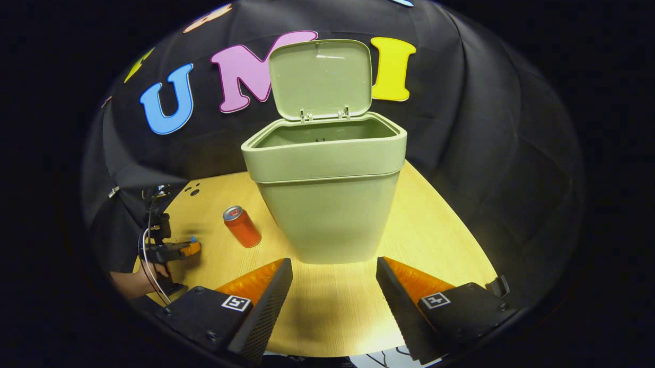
Comparing how far the spot at (330, 99) and the spot at (303, 184) are from the camera, the nearer is the spot at (303, 184).
Comparing how far the spot at (267, 135) and the spot at (414, 133) are from the camera, the nearer is the spot at (267, 135).
Comparing how far the spot at (471, 220) and the spot at (382, 128) are from the camera, the nearer is the spot at (382, 128).
The picture puts the spot at (242, 84) at a depth of 402 millimetres.
Going straight from the spot at (330, 99) to the spot at (471, 220) covers 790 millimetres.
